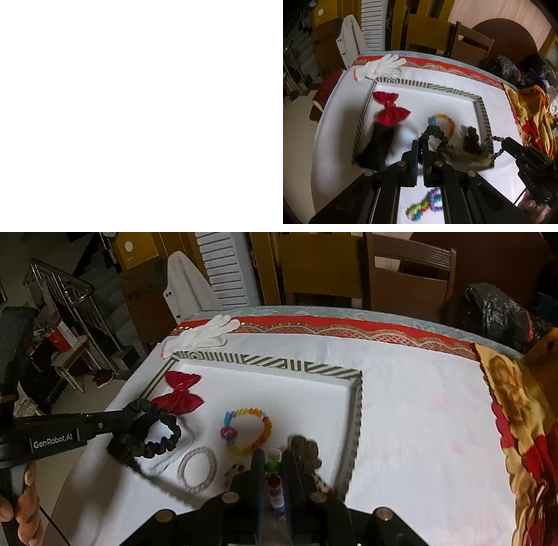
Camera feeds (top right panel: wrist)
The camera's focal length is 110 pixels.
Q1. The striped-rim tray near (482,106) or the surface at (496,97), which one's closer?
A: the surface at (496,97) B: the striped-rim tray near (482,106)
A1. B

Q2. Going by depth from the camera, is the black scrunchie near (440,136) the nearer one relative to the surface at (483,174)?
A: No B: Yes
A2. B

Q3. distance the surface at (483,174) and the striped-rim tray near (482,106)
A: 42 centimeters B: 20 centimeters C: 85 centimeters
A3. B

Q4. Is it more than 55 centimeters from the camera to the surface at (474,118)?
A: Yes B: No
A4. B

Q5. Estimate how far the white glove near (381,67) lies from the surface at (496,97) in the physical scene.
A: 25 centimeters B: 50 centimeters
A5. B

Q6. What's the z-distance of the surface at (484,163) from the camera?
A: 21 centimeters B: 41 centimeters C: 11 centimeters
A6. A

